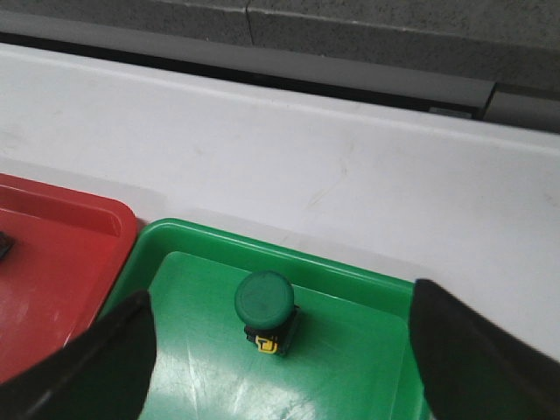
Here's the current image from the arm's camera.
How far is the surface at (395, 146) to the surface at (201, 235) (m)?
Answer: ~0.201 m
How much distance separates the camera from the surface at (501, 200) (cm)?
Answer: That's 37.5 cm.
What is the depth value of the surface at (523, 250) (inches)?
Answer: About 13.8 in.
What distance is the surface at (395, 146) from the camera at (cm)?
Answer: Estimated at 41.2 cm.
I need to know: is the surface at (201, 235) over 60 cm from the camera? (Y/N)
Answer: N
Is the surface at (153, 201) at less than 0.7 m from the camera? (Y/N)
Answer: Y
